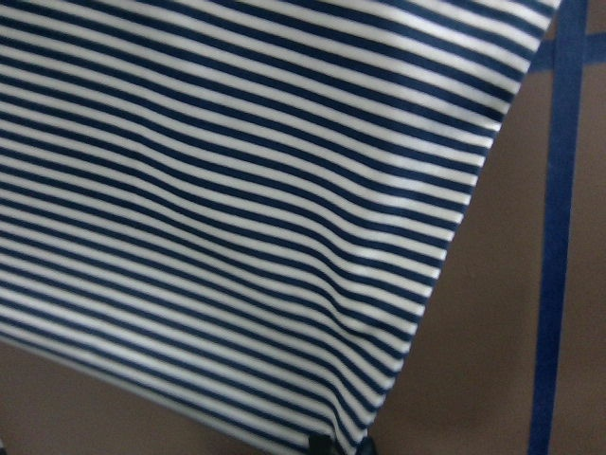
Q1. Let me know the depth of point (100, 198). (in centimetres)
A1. 20.0 centimetres

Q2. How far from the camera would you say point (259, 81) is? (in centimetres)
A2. 17.9 centimetres

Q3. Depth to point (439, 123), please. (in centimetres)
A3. 17.4 centimetres

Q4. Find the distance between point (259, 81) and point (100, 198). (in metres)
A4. 0.091 metres

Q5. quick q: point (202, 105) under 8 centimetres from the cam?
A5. nope

